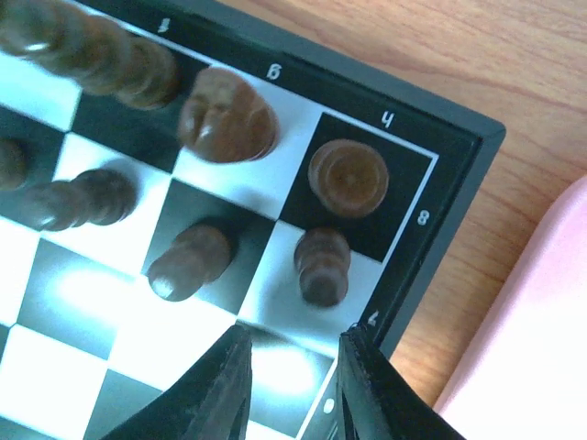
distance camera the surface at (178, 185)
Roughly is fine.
10 cm
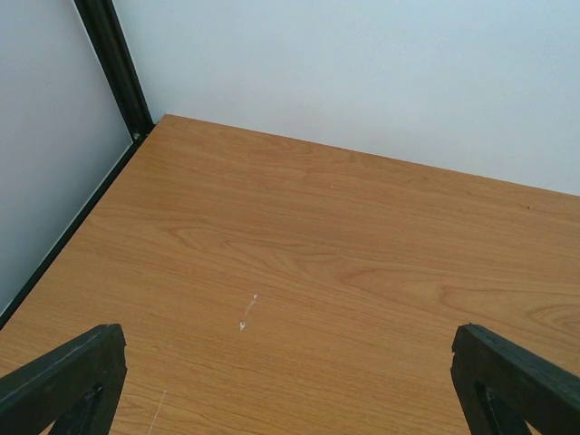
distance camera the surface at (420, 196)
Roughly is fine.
46 cm
